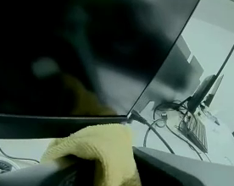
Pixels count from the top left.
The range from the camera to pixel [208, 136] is 65 centimeters.
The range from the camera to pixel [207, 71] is 258 centimeters.
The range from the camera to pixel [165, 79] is 43 centimeters.
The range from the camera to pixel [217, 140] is 67 centimeters.
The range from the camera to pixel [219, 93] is 240 centimeters.
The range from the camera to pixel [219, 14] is 234 centimeters.
